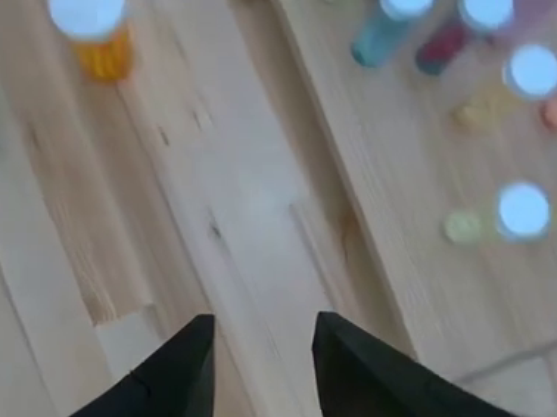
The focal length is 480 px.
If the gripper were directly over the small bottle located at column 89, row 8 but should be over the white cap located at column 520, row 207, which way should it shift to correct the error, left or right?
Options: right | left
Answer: right
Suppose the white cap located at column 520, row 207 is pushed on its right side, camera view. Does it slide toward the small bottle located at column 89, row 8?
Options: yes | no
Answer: yes
